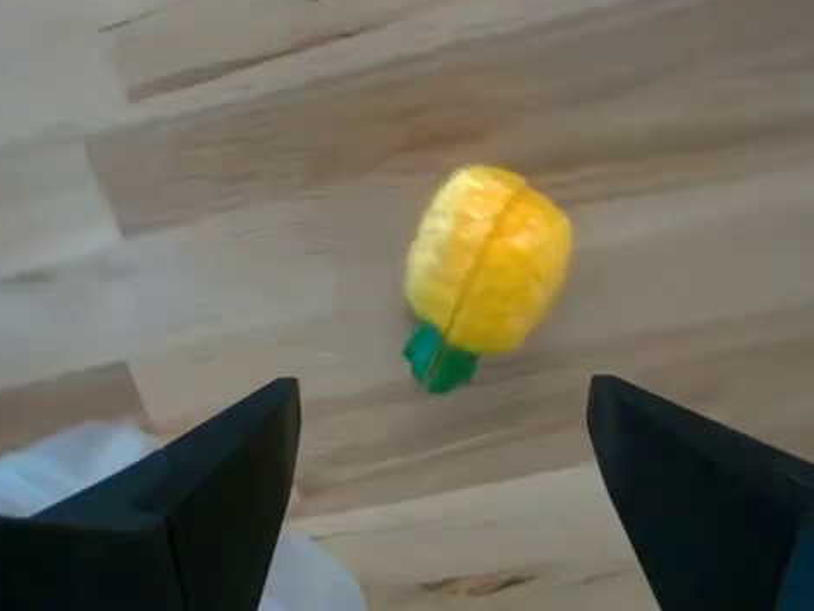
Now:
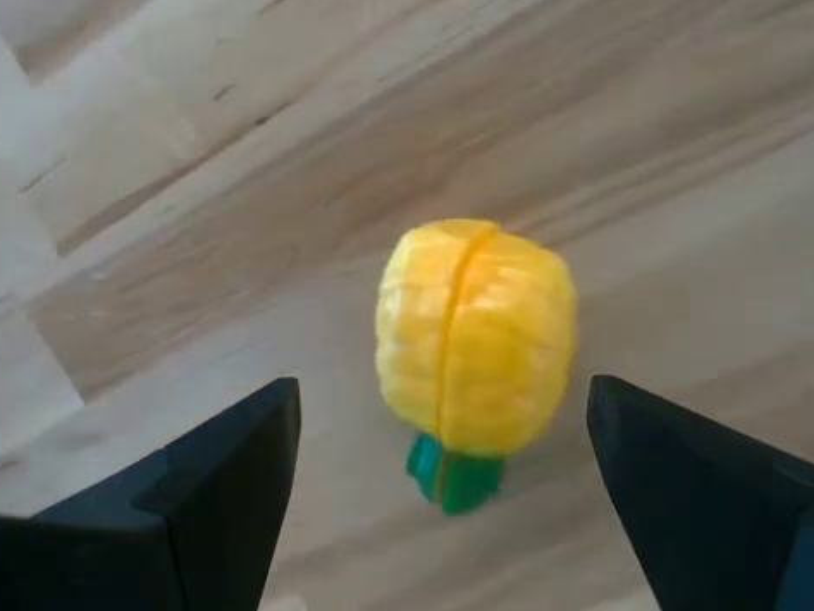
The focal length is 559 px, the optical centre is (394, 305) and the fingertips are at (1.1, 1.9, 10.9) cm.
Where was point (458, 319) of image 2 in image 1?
[494, 249]
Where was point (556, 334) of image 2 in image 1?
[553, 275]
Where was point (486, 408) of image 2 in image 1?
[489, 318]
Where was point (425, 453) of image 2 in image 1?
[425, 342]
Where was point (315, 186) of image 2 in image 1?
[380, 105]
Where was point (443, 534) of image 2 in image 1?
[413, 407]
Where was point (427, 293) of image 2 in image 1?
[473, 223]
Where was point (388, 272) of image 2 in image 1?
[442, 197]
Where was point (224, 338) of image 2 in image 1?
[271, 212]
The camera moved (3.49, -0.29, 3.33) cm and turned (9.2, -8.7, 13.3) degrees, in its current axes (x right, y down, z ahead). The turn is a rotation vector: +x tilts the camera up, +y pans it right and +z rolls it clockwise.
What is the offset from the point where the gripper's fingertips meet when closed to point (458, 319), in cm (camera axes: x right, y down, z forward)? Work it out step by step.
In image 1: (494, 249)
Lens distortion: small
With the camera's turn undone = (494, 249) rotated by (-9.2, 8.7, -13.3) degrees = (577, 306)
Disparity in x = 577 - 458 = 119 px
Pixels from centre = 577 - 394 = 183 px
Depth = (focal length × move right - pixels from centre × move ahead) / disparity = (559 × 3.49 - 183 × 3.33) / 119 = (1950.91 - 609.39) / 119 = 1341.52 / 119 = 11.3 cm
Right of the camera = (x - centre x) × depth / focal length = (458 - 394) × 11.3 / 559 = 1.3 cm
Down from the camera = (y - centre y) × depth / focal length = (319 - 305) × 11.3 / 559 = 0.3 cm
From the fingertips = (right, down, depth) - fingertips = (1.3, 0.3, 11.3) - (1.1, 1.9, 10.9) = (0.2, -1.6, 0.4) cm
If I closed now, would that point be between the fingertips? maybe
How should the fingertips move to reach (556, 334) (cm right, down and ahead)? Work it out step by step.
In image 1: (553, 275)
Lens distortion: small
With the camera's turn undone = (553, 275) rotated by (-9.2, 8.7, -13.3) degrees = (647, 317)
Disparity in x = 647 - 556 = 91 px
Pixels from centre = 647 - 394 = 253 px
Depth = (focal length × move right - pixels from centre × move ahead) / disparity = (559 × 3.49 - 253 × 3.33) / 91 = (1950.91 - 842.49) / 91 = 1108.42 / 91 = 12.2 cm
Right of the camera = (x - centre x) × depth / focal length = (556 - 394) × 12.2 / 559 = 3.5 cm
Down from the camera = (y - centre y) × depth / focal length = (334 - 305) × 12.2 / 559 = 0.6 cm
From the fingertips = (right, down, depth) - fingertips = (3.5, 0.6, 12.2) - (1.1, 1.9, 10.9) = (2.4, -1.3, 1.3) cm
If I closed now, would that point be between the fingertips? no
